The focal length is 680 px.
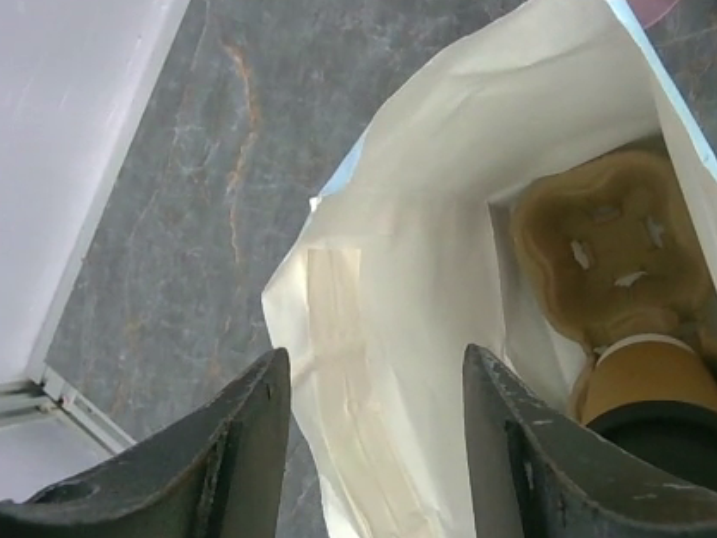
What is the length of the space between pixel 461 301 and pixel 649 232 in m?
0.138

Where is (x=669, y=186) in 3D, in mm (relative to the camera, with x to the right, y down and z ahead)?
(173, -46, 367)

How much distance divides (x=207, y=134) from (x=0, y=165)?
0.167 meters

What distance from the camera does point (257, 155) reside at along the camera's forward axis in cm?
54.7

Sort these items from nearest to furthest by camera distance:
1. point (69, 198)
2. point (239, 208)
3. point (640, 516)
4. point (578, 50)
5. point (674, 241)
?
1. point (640, 516)
2. point (578, 50)
3. point (674, 241)
4. point (239, 208)
5. point (69, 198)

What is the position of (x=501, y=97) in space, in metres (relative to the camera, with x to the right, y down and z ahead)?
(0.052, -0.063, 0.245)

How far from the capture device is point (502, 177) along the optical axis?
0.373 m

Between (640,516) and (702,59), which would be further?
(702,59)

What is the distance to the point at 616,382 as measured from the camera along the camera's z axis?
1.075ft

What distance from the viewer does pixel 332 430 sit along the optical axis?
23.6 cm

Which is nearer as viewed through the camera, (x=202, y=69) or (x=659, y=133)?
(x=659, y=133)

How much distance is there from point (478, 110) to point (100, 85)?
0.444 metres

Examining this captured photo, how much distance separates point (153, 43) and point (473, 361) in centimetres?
54.7

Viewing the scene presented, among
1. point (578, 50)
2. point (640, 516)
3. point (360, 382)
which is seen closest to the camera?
point (640, 516)

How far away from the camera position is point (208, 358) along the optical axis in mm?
566

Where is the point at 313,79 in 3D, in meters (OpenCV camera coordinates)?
(-0.034, -0.146, 0.525)

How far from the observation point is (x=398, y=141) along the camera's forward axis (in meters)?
0.235

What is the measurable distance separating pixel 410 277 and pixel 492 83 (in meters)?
0.109

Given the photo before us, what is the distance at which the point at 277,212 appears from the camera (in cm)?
53.8

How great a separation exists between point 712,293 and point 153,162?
0.452m

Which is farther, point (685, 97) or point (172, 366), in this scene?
point (172, 366)

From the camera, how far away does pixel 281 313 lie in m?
0.228

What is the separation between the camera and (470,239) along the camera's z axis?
0.383m
